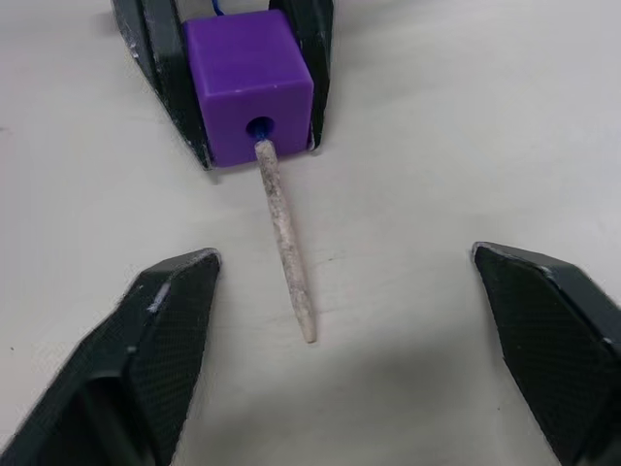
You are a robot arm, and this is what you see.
the spot at (x=281, y=179) behind the spot at (x=385, y=363) (depth):
21 mm
closer one (the spot at (x=355, y=184), the spot at (x=573, y=338)):
The spot at (x=573, y=338)
viewer distance to the spot at (x=336, y=283):
104 mm
